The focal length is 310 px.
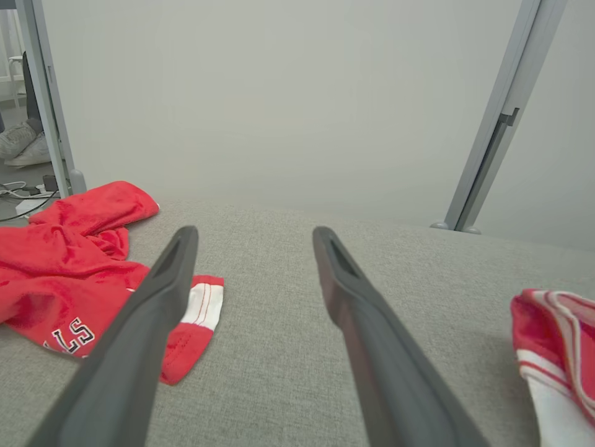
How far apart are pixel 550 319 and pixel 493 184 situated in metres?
0.55

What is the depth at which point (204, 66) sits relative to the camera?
24.57 inches

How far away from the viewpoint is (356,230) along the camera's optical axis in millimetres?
404

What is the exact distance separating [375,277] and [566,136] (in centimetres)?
58.0

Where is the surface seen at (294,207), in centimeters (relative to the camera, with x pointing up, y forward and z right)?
(4.0, 75.7, -0.8)

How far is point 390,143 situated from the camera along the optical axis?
2.163 feet

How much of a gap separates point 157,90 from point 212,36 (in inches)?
7.11

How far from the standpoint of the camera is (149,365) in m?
0.07

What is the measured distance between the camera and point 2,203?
3.330 feet

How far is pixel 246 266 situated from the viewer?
11.99 inches

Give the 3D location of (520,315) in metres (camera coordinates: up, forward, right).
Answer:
(-0.064, 0.225, 0.155)

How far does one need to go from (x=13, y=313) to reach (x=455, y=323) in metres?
0.34

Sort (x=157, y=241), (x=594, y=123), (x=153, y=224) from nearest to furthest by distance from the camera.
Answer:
(x=157, y=241) → (x=153, y=224) → (x=594, y=123)

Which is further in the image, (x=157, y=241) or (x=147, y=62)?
(x=147, y=62)

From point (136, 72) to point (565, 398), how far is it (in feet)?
2.71

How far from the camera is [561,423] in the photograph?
0.18 m

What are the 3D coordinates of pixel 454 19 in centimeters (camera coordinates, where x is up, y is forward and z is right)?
(36.0, 54.5, 27.7)

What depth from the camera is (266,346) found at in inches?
8.88

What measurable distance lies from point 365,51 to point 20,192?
136.6 centimetres

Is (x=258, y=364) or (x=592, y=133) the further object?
(x=592, y=133)

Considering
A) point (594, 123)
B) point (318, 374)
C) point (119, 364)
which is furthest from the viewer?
point (594, 123)

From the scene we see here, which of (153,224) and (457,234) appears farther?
(457,234)

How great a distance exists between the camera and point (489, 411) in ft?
0.66
